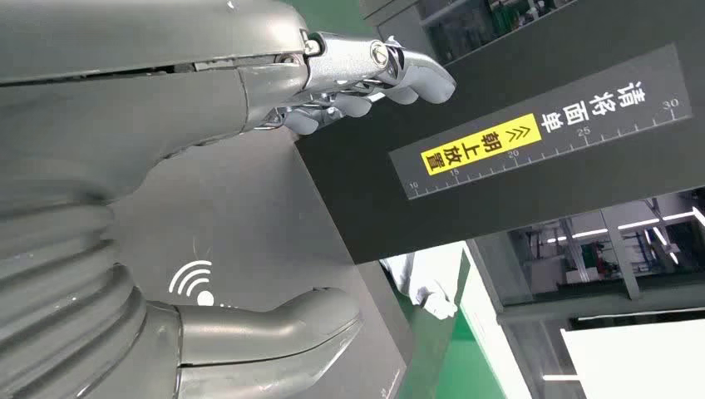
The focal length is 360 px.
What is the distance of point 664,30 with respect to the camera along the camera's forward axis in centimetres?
22.0

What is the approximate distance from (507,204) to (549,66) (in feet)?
0.360

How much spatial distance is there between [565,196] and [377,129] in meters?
0.166

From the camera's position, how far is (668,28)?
0.720 feet

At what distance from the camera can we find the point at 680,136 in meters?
0.235

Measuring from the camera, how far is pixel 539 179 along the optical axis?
28.3cm

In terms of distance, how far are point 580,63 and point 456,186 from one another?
0.417ft

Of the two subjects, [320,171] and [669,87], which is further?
[320,171]

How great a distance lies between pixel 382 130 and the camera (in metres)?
0.327

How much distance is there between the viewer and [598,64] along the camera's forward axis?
0.240m

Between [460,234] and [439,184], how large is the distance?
5.1 centimetres

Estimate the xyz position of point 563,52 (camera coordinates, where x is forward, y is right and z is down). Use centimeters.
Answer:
(24.7, 14.5, -10.4)

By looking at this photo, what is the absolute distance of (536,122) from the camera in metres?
0.269

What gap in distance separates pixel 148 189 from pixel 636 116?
0.327 meters

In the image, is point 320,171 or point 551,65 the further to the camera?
point 320,171

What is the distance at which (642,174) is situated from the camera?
0.827 feet

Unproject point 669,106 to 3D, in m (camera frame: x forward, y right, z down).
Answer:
(0.232, 0.206, -0.063)

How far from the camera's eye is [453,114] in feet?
0.963

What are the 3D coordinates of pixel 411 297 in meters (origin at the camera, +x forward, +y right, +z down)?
(0.492, 0.078, 0.130)

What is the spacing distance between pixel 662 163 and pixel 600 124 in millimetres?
48
